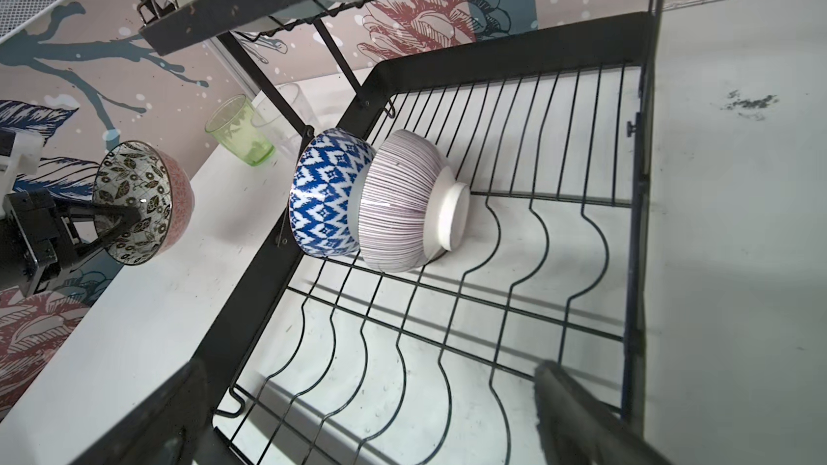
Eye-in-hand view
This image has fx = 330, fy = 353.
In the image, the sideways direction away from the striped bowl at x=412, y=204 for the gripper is left.
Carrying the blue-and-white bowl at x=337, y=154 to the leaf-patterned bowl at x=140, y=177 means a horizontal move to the left in the frame.
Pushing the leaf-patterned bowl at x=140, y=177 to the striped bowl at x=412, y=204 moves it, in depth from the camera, closer
